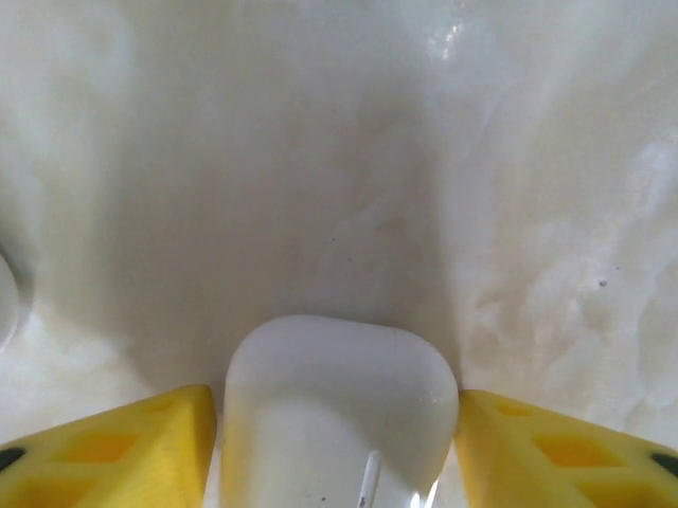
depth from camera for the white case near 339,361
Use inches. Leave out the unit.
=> 2.8
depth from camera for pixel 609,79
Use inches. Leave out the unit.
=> 2.8
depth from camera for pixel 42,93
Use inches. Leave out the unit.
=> 3.1
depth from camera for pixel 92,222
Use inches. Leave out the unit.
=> 3.3
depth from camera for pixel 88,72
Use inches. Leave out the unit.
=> 3.0
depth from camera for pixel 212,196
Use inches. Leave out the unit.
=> 3.2
